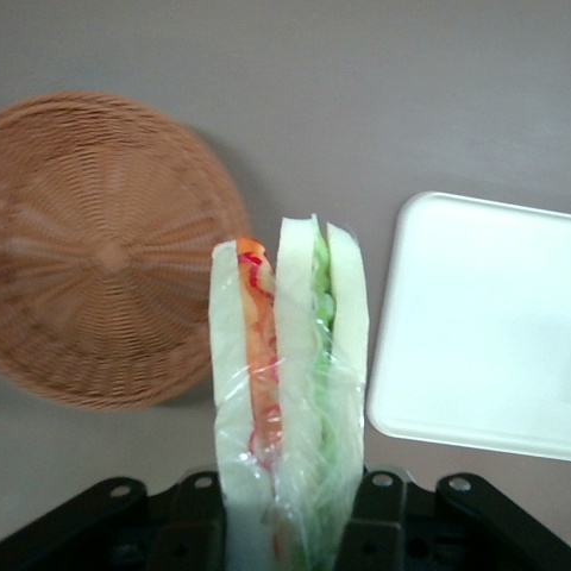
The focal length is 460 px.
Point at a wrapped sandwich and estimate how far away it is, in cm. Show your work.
Pixel: (286, 393)
Opposite edges: (214, 398), (363, 391)
Span in pixels = √((363 − 214)² + (398 − 391)²) = 149 px
True span ≈ 4.2 cm
Depth = focal length × true span / span in pixels = 460 × 4.2 / 149 = 13.0 cm
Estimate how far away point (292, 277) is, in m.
0.142
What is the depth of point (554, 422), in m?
0.515
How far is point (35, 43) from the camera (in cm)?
43.7
